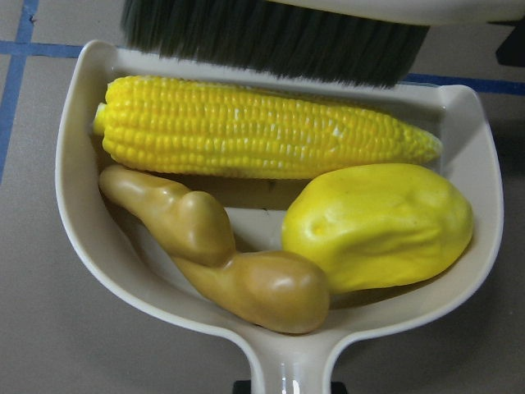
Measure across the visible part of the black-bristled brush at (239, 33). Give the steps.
Physical size: about 13.5 cm
Edges: (122, 14), (413, 61)
Apparent size = sqrt((413 - 122)^2 + (61 - 14)^2) = 295 px
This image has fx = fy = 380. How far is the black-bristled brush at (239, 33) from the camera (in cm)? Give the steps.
Distance = focal length * physical size / apparent size = 380 * 13.5 / 295 = 17.4 cm
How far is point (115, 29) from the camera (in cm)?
25.5
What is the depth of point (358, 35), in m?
0.172
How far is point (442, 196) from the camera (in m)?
0.176
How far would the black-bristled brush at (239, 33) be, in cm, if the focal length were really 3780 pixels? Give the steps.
Distance = focal length * physical size / apparent size = 3780 * 13.5 / 295 = 173.0 cm
